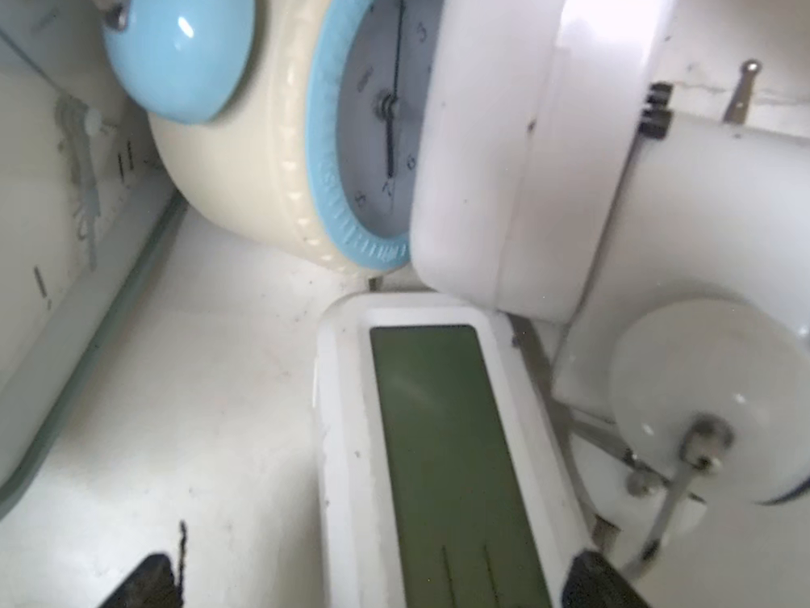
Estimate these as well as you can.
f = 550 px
Input: gripper needs to avoid the cream twin-bell alarm clock at (277, 137) — move left or right?
Output: right
Input: Will the fingertips stop short of the cream twin-bell alarm clock at (277, 137) if the gripper is pushed forward 2cm? True or false?
Output: True
